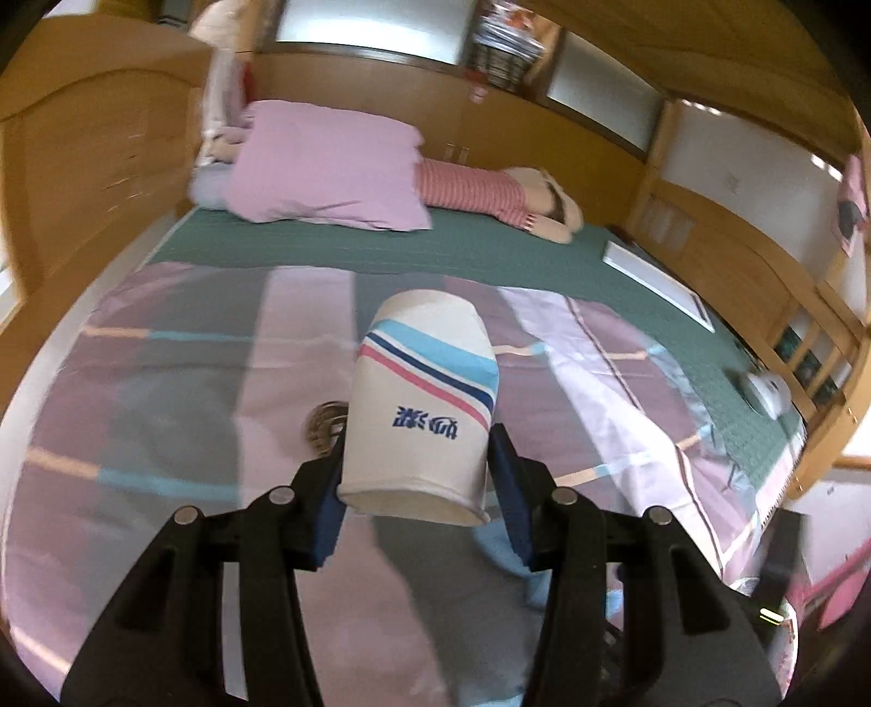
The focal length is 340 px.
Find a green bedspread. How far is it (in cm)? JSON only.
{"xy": [490, 261], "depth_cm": 72.1}
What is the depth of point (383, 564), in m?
0.217
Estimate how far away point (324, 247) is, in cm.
59.8
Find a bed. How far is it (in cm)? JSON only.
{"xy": [164, 381], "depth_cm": 28.4}
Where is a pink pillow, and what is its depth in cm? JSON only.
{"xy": [327, 166], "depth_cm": 67.0}
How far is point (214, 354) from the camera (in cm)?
33.5
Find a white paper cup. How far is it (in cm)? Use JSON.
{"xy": [422, 405], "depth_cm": 10.1}
